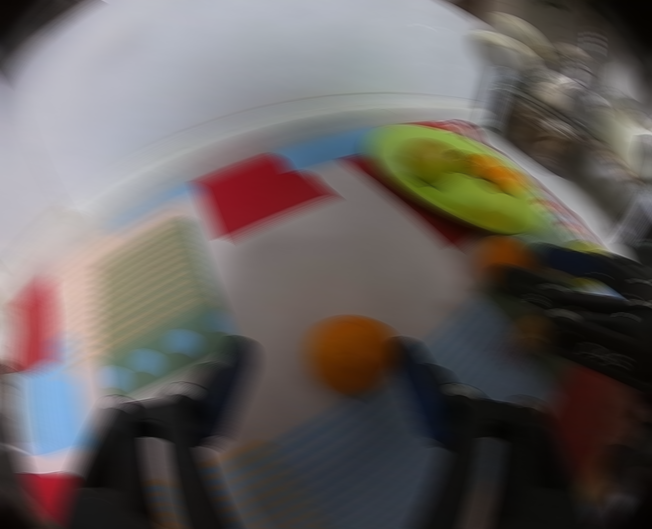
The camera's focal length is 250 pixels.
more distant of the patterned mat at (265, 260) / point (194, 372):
patterned mat at (265, 260)
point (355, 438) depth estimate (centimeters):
11
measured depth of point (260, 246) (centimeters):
18
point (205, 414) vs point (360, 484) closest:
point (205, 414)
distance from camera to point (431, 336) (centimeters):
14
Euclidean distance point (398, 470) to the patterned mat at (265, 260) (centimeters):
16
